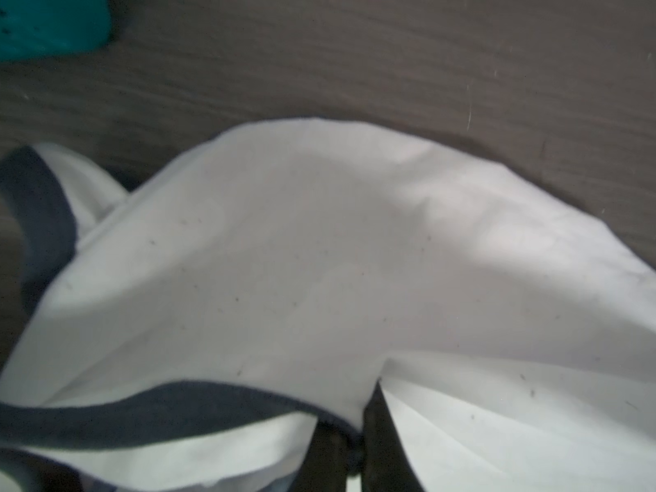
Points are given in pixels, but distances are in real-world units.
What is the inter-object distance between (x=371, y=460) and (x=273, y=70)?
18.8 cm

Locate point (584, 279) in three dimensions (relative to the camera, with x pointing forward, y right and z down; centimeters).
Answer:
(17.5, 17.4, 2.1)

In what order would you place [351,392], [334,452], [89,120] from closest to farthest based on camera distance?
1. [334,452]
2. [351,392]
3. [89,120]

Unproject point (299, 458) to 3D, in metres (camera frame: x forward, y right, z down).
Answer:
(0.127, -0.012, 0.088)

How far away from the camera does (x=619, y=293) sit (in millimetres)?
176

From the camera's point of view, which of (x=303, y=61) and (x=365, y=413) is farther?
(x=303, y=61)

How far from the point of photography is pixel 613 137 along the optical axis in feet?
0.65

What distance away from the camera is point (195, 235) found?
0.15 meters

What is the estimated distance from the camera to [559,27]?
0.19 meters

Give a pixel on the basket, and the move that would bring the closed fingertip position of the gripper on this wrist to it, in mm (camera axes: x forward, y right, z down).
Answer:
(25,26), offset (41, -147, -144)

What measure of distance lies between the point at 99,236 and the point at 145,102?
3.10 inches

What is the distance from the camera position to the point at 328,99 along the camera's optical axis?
0.574ft

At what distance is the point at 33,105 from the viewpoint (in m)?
0.16

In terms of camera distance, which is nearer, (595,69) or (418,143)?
(418,143)

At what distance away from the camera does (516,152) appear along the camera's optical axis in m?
0.19

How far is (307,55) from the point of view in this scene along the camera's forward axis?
172mm

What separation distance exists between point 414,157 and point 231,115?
11.4 cm

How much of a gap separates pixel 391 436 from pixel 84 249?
0.15 meters
